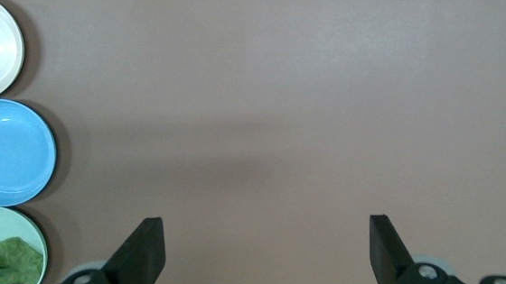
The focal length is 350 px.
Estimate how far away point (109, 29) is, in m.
0.642
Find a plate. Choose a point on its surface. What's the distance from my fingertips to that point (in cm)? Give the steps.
Where the fingertips would meet: at (268, 220), depth ≈ 16.4 cm
Plate: at (27, 139), depth ≈ 65.1 cm
Ahead = object depth - fingertip depth = 65.1 - 16.4 = 48.7 cm
Right of the fingertips ≈ -48.5 cm
Down from the fingertips ≈ 2.7 cm
Total distance = sqrt(ahead^2 + right^2 + down^2) = sqrt(48.7^2 + (-48.5)^2 + 2.7^2) = 68.8 cm
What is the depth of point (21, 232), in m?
0.655
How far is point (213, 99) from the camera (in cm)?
64.7
